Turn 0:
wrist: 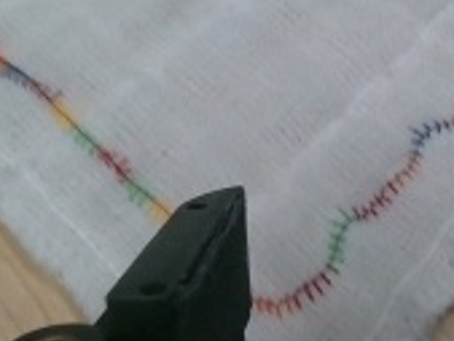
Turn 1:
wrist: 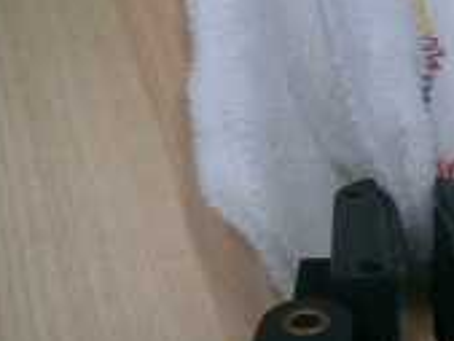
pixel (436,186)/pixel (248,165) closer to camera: pixel (436,186)
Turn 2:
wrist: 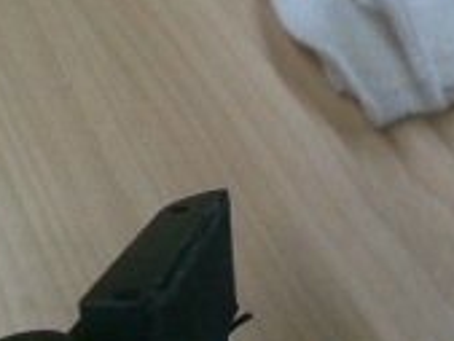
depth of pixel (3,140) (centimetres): 16.4
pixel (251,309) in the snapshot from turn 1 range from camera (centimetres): 11.9
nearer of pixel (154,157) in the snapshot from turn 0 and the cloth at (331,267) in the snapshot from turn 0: cloth at (331,267) in the snapshot from turn 0
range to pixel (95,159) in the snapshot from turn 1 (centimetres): 14.1
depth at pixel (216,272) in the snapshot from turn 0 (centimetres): 7.9
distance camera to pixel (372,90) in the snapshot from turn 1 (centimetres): 9.6
